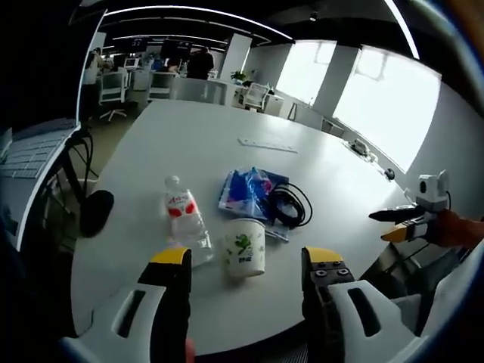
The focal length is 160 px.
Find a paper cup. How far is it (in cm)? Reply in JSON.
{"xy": [246, 246], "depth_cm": 21.0}
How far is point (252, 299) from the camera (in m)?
0.194
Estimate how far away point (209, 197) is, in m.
0.337
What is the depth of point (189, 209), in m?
0.229
